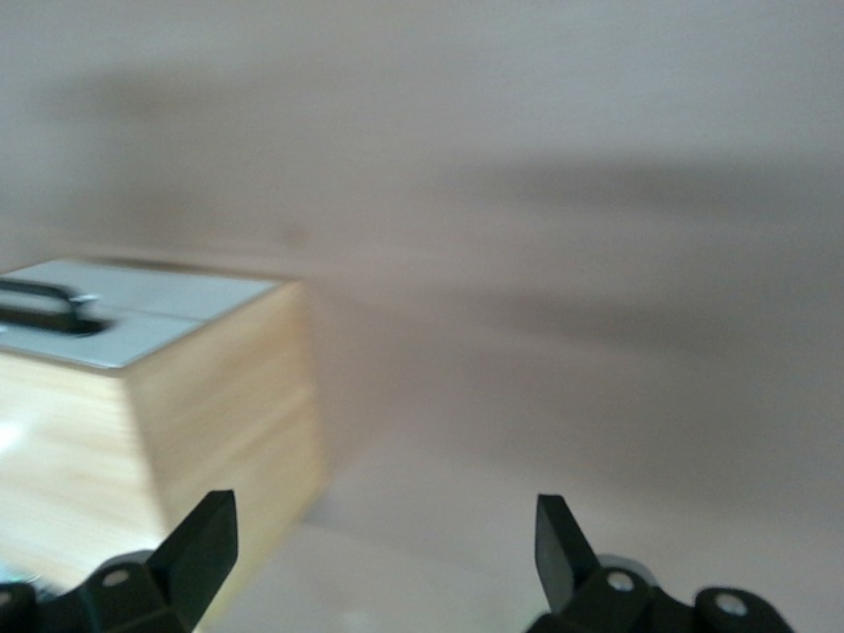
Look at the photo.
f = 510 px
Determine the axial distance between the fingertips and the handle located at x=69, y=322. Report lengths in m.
0.229 meters

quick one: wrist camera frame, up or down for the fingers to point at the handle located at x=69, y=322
up

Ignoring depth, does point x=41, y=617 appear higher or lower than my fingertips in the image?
lower

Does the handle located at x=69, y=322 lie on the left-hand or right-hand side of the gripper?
left

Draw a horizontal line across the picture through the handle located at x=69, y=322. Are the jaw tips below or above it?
below

